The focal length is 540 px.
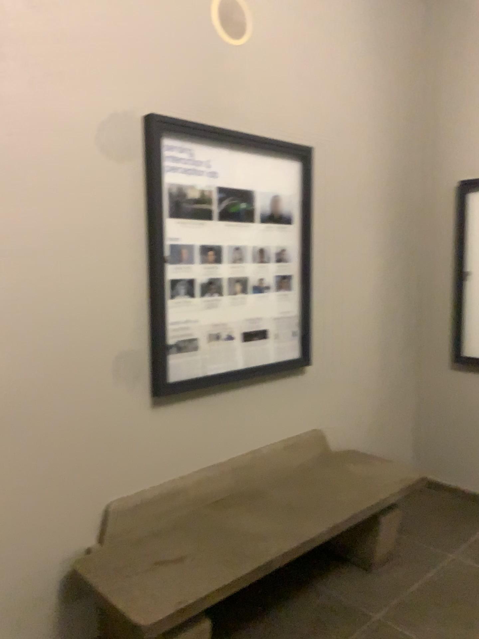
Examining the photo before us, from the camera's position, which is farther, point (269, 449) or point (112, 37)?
point (269, 449)

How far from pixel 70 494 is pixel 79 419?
280 millimetres

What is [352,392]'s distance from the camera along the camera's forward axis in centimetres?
320

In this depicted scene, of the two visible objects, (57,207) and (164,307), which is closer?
(57,207)

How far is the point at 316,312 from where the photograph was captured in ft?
9.61

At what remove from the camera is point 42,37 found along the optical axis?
6.02 ft

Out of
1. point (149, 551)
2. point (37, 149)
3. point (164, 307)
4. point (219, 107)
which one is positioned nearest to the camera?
point (37, 149)

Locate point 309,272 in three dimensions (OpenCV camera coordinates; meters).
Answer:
(0.38, -0.22, 2.86)

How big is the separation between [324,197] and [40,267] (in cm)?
163

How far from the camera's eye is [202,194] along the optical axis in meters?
2.34

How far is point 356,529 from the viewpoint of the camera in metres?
2.73

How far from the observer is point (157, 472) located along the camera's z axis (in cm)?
228

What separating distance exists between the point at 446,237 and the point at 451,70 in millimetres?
1015

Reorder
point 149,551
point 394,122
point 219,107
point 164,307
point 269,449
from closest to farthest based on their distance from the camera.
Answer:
point 149,551
point 164,307
point 219,107
point 269,449
point 394,122

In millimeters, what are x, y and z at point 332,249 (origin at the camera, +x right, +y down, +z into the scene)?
(521, -350, 2992)

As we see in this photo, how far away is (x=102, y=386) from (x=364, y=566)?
160 cm

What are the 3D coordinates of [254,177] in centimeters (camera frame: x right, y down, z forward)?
(8, -64, 254)

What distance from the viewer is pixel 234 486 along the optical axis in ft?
8.21

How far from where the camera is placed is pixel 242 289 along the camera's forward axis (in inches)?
99.7

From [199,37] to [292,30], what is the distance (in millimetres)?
612

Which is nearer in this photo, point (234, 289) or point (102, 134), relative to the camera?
point (102, 134)

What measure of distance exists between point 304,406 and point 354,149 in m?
1.49

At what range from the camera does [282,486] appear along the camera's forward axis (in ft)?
8.39
